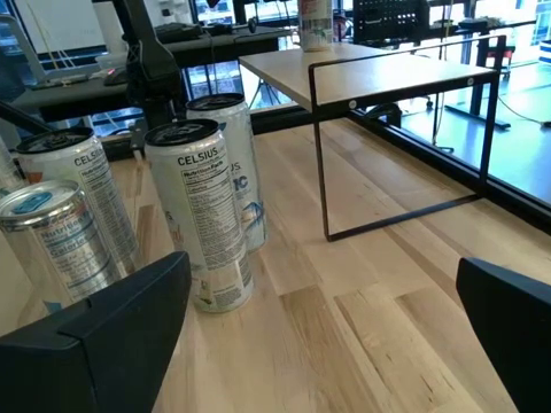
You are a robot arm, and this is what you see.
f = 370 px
### Say whether the arm needs to shift left or right to align with the sparkling-drink can at pixel (x=46, y=223). Reply in plain English.
Relative to the gripper, the sparkling-drink can at pixel (x=46, y=223) is on the left.

### With 27 cm more along my pointing direction, would I still be short of the sparkling-drink can at pixel (x=46, y=223)?
No.

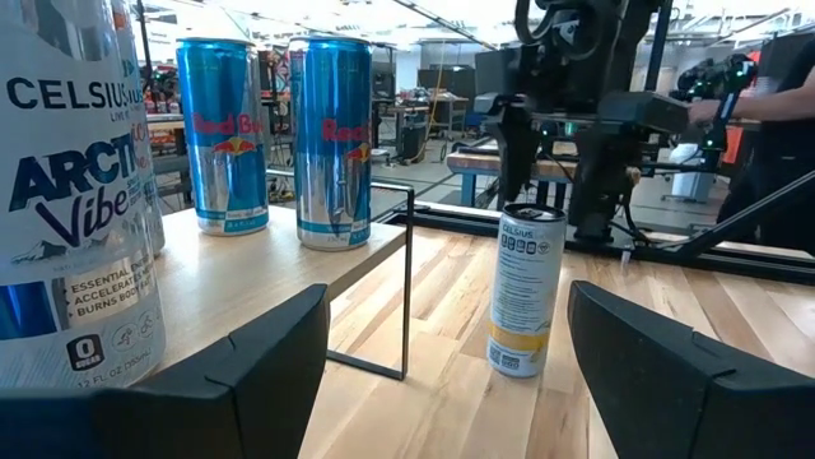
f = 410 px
### Say whether the arm needs to shift left or right to align with the can at pixel (x=329, y=61). Reply in plain English.
Relative to the gripper, the can at pixel (x=329, y=61) is on the left.

### With 10 cm more along my pointing direction, would I still be short of the can at pixel (x=329, y=61)?
Yes.

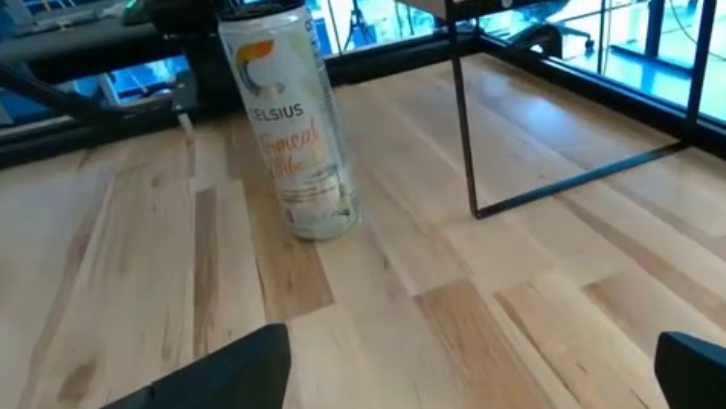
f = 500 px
### Say whether the arm needs to shift left or right to align with the can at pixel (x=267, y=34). Reply in plain English.
Relative to the gripper, the can is on the left.

### With 30 cm more along my pointing direction, would I still be short of the can?
No.

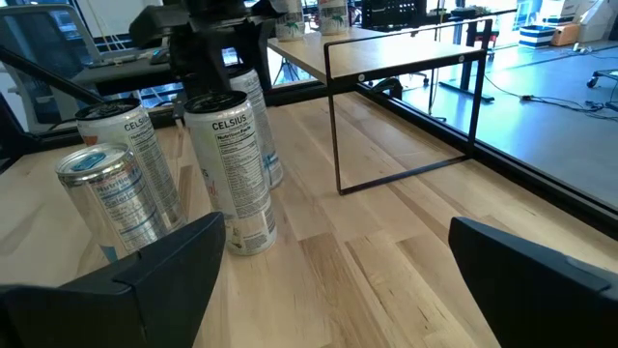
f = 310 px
### Say whether the arm needs to shift left or right to align with the white can at pixel (x=243, y=75). Reply in plain English.
Relative to the gripper, the white can at pixel (x=243, y=75) is on the left.

### With 10 cm more along my pointing direction, would I still be short of the white can at pixel (x=243, y=75)?
Yes.

